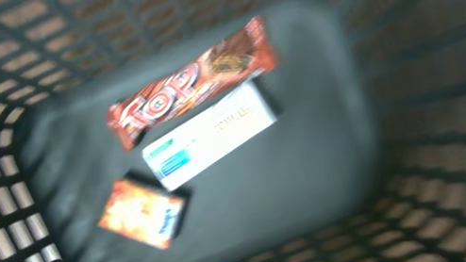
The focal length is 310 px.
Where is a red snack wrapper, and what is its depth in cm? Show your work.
Location: (241, 57)
Edge pixels: (117, 133), (267, 41)
Size in pixels = √((267 − 117)² + (133 − 41)²) = 176 px
True size ≈ 17.7 cm
Distance = focal length × true size ÷ size in pixels = 310 × 17.7 ÷ 176 = 31.2 cm
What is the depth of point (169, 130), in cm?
32.3
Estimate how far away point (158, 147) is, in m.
0.300
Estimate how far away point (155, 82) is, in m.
0.316
